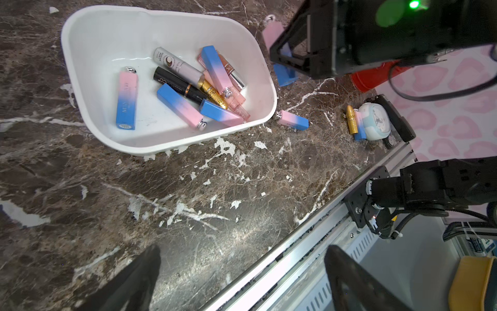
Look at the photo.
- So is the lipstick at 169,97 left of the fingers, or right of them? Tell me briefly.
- From what I can see, left.
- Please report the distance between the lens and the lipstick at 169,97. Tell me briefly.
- 248 millimeters.
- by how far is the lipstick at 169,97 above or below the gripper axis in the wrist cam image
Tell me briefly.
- Around 44 millimeters up, I think.
